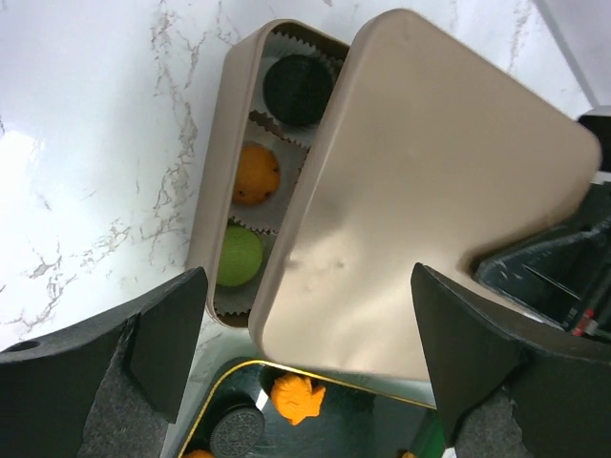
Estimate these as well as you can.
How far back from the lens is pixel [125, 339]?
That's 8.7 cm.
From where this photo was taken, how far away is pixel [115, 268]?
Around 23.9 cm.
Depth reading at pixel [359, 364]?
About 20.8 cm.
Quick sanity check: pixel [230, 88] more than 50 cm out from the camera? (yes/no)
No
